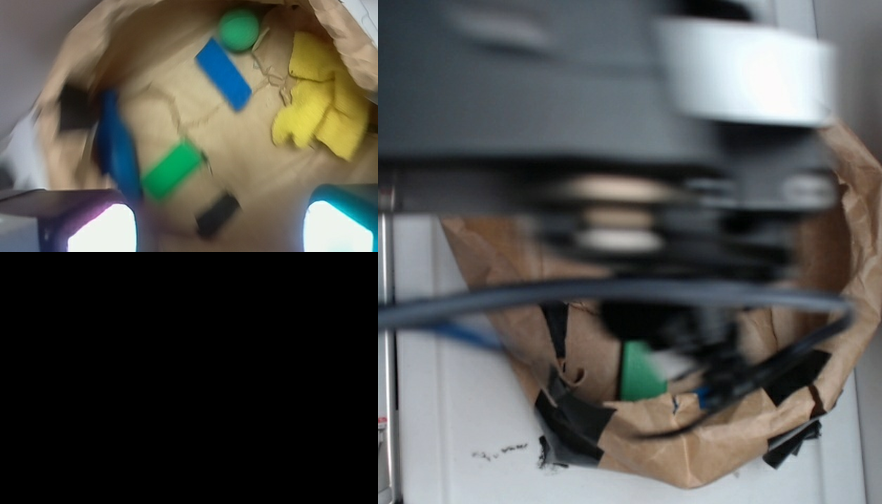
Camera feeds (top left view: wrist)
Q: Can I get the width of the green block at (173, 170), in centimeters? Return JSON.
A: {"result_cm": 2.9}
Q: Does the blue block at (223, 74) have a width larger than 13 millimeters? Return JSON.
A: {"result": true}
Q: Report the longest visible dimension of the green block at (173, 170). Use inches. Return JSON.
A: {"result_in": 2.7}
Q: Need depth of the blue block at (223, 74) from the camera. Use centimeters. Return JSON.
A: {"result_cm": 22.5}
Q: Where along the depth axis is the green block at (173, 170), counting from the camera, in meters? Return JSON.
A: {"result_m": 0.223}
